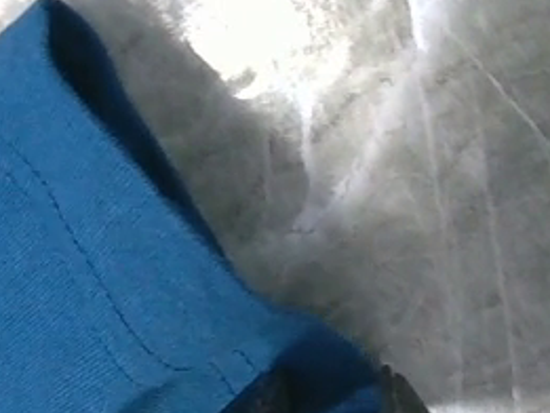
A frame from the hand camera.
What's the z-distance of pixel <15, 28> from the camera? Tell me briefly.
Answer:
Maybe 13.8 cm.
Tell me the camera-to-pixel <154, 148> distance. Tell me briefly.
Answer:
The depth is 14.3 cm.
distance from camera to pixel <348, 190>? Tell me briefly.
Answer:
Around 13.8 cm.
